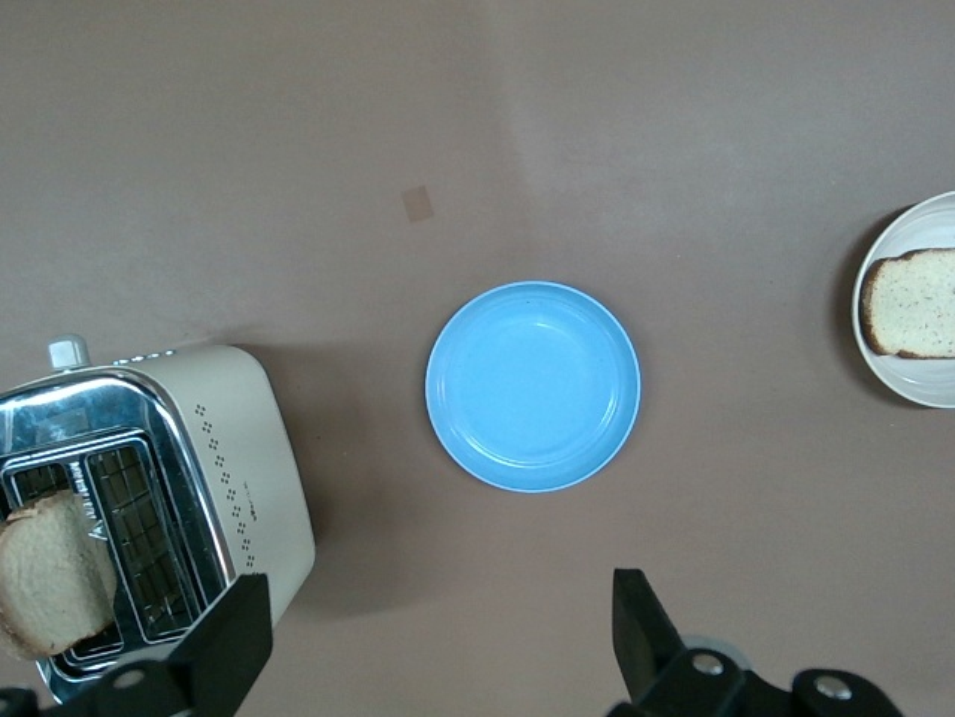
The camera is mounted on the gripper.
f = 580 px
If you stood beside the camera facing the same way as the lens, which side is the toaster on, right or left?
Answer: left
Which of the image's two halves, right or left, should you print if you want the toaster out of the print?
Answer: right
